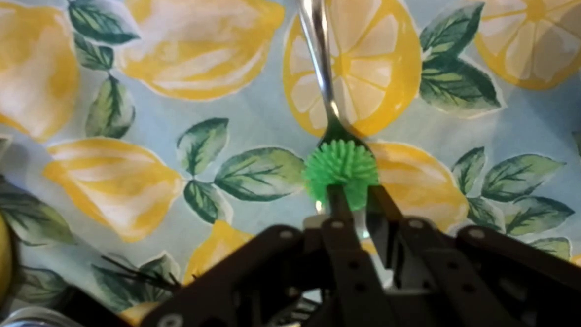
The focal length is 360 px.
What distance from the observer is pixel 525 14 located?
17.7cm

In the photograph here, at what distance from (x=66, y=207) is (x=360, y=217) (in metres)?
0.18

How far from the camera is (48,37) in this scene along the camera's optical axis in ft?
0.61

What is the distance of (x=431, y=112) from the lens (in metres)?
0.20

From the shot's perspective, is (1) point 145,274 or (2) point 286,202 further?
(1) point 145,274

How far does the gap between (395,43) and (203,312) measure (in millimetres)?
158

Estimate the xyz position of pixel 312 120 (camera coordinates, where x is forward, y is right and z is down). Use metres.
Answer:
(0.201, 0.012, -0.024)

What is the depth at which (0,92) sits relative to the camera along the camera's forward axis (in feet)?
0.59

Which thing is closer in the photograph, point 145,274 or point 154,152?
point 154,152

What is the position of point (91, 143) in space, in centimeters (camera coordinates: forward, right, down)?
(19.7, -10.8, -1.1)

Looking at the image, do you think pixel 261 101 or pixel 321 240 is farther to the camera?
pixel 261 101

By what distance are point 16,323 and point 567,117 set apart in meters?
0.32

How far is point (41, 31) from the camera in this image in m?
0.18

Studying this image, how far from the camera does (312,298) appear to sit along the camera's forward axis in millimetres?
240

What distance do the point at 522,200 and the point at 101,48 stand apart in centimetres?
24.8

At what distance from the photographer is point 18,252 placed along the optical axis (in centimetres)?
23.1

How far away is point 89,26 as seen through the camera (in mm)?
187
